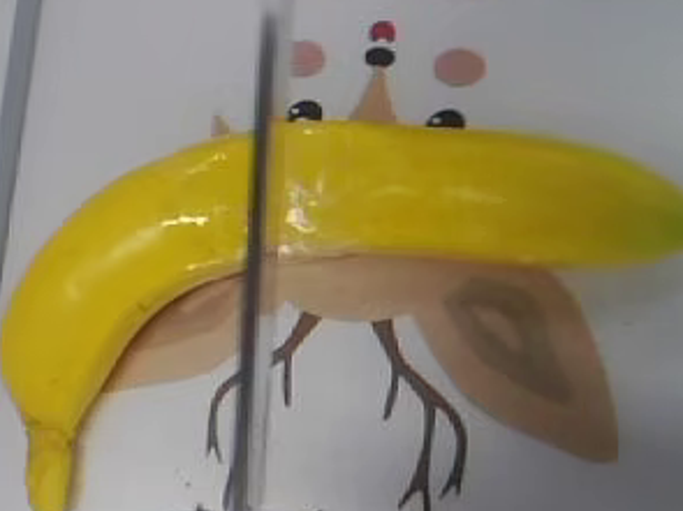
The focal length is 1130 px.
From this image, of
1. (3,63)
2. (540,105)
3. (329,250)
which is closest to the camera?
(329,250)

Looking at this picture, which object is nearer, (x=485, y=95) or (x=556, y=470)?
(x=556, y=470)

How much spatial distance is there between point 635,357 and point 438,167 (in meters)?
0.07

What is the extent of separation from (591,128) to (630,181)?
0.04m

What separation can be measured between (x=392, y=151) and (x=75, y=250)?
0.276 feet

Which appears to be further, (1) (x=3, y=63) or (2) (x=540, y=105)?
(1) (x=3, y=63)

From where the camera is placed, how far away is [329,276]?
0.31m

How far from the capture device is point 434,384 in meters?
0.30

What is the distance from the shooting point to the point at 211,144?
0.29 m

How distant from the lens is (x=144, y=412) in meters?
0.31

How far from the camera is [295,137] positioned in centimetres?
28.6

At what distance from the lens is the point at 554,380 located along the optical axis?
0.30 metres

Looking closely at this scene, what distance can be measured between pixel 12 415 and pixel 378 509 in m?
0.11

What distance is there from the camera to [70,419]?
0.30 m

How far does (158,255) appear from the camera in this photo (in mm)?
284

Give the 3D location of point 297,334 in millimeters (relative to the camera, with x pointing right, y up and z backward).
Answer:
(-12, -21, -308)

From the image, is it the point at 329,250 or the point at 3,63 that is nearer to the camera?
the point at 329,250

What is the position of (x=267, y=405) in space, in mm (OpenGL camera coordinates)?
(-20, -41, -306)

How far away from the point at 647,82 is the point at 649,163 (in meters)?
0.02

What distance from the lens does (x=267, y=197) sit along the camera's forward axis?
0.927ft

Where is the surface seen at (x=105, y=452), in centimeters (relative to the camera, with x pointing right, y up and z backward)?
(-6.6, -5.5, -31.0)

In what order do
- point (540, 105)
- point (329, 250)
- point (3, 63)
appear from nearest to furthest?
point (329, 250) → point (540, 105) → point (3, 63)

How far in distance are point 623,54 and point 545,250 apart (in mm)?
68
